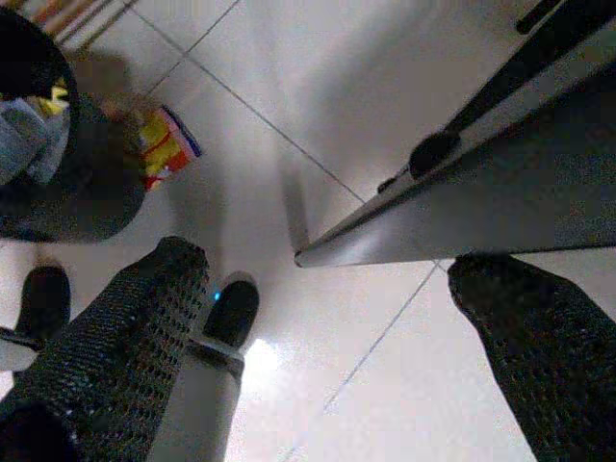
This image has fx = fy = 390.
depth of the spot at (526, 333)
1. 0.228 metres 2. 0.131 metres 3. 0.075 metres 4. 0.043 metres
3. 0.075 metres
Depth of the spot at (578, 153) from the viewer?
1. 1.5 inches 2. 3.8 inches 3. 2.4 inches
3. 2.4 inches
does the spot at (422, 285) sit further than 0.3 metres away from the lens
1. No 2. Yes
2. Yes
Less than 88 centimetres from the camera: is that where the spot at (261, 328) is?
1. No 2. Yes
2. Yes
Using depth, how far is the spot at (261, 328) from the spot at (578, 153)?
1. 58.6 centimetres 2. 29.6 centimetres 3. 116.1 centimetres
1. 58.6 centimetres
